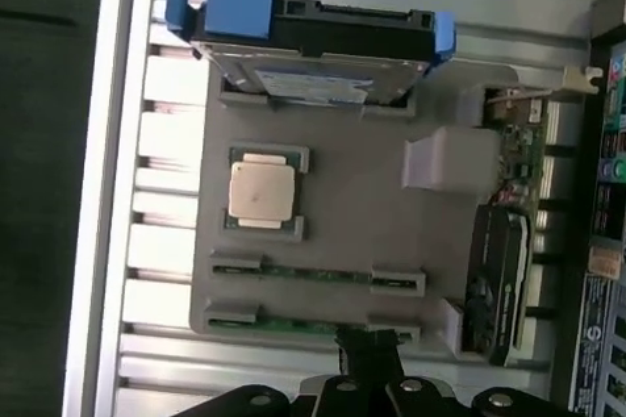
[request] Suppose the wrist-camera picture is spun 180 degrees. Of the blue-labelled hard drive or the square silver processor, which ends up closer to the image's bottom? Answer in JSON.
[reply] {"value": "the blue-labelled hard drive"}
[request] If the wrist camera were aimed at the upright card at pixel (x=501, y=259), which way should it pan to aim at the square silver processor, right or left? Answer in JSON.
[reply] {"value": "left"}
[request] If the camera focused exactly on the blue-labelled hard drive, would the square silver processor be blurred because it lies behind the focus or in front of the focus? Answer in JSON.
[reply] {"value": "behind the focus"}
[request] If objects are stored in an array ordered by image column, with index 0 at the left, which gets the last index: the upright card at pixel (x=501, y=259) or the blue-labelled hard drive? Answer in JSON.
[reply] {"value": "the upright card"}
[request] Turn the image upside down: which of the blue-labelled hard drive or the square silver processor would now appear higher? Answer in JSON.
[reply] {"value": "the square silver processor"}
